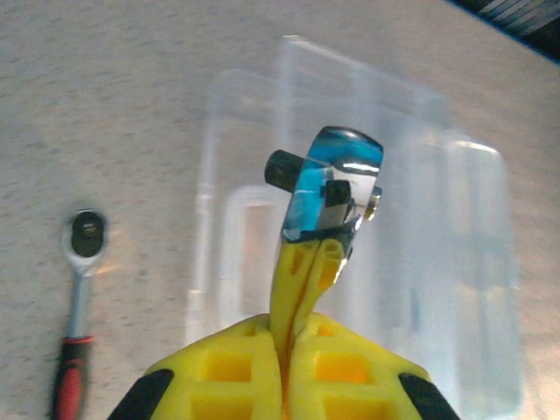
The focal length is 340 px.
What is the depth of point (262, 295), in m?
0.288
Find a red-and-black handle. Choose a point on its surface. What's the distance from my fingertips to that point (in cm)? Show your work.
Where the fingertips would meet: pixel (284, 334), depth ≈ 9.3 cm
Red-and-black handle: pixel (71, 381), depth ≈ 20.6 cm
Ahead = object depth - fingertip depth = 20.6 - 9.3 = 11.3 cm
Right of the fingertips ≈ -12.9 cm
Down from the fingertips ≈ 7.1 cm
Distance = √(ahead² + right² + down²) = √(11.3² + (-12.9)² + 7.1²) = 18.6 cm
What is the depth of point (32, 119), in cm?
23.3
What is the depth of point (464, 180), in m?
0.446
